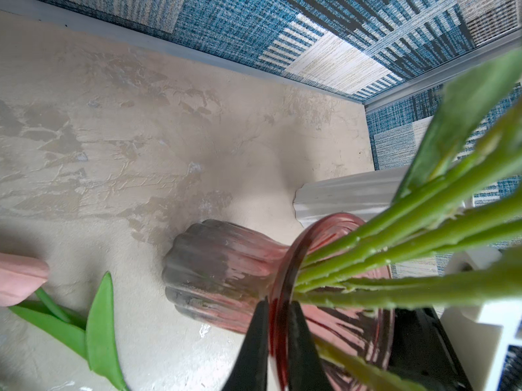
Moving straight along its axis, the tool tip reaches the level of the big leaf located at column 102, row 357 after 5 cm.
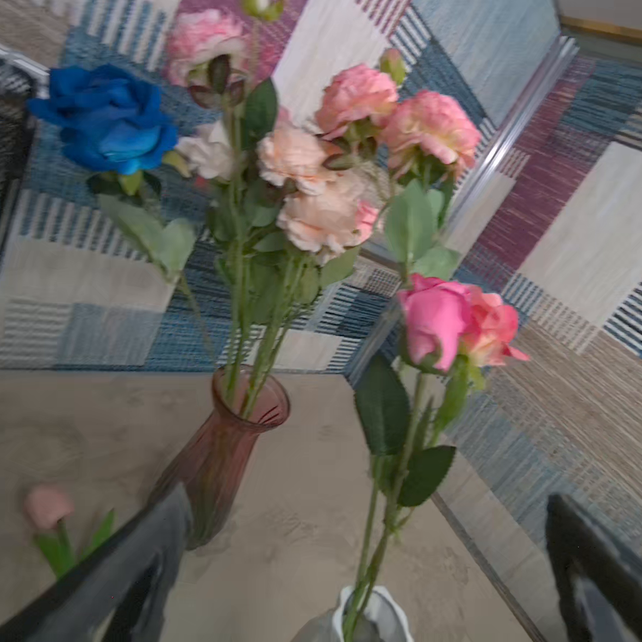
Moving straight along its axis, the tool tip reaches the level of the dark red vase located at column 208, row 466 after 24 cm.
